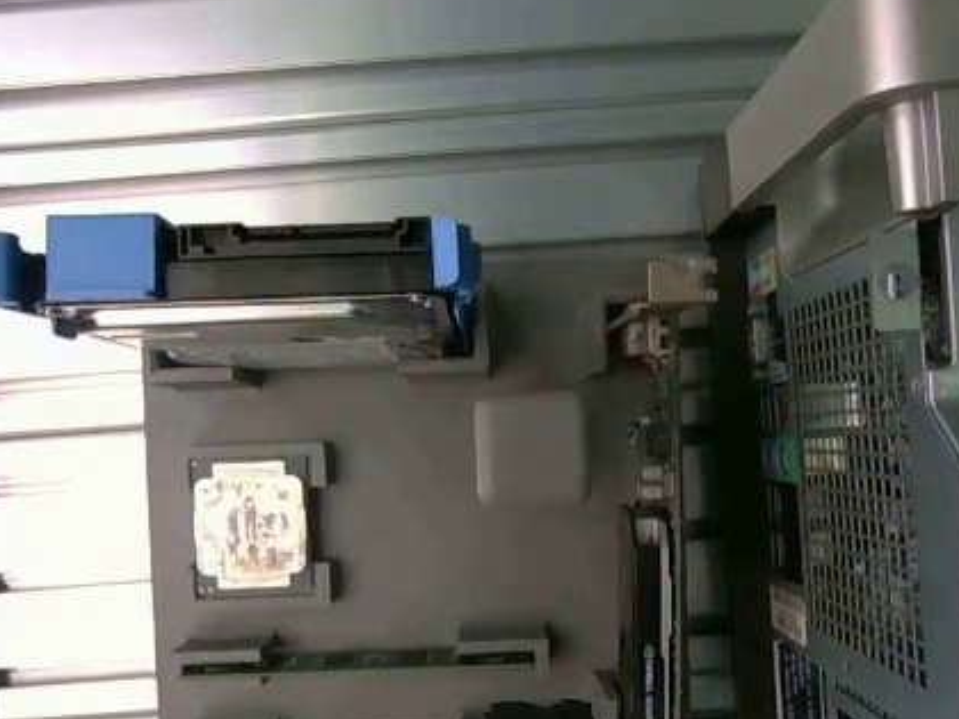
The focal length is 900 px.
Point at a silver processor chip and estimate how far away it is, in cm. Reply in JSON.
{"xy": [250, 505], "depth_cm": 35.0}
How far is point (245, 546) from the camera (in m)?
0.35
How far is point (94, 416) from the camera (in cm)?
37.0
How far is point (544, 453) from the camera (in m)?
0.23
